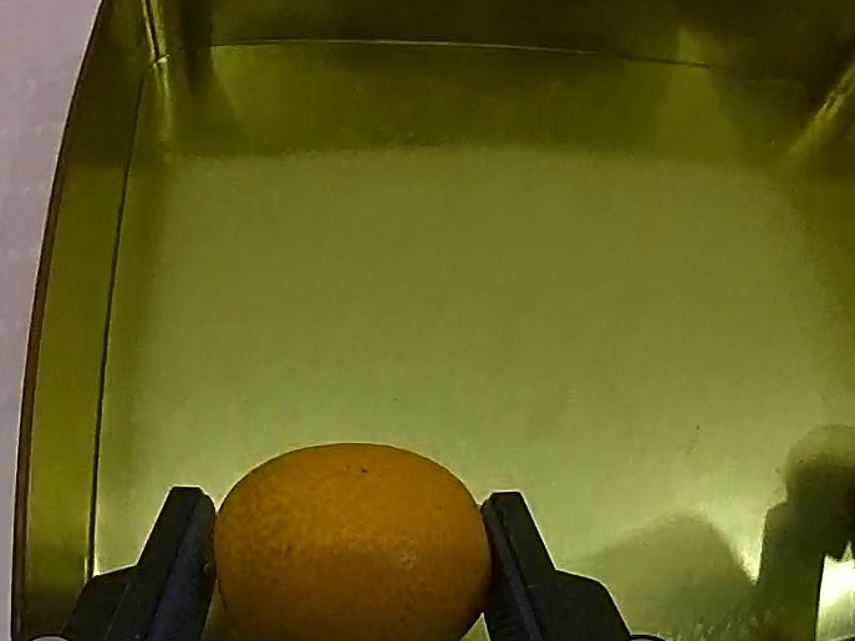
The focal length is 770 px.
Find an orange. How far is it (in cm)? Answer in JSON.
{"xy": [349, 554], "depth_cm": 9.8}
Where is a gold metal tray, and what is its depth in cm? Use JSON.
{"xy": [652, 234], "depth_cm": 19.0}
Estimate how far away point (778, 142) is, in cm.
20.9
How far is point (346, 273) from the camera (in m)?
0.180
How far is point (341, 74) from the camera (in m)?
0.206
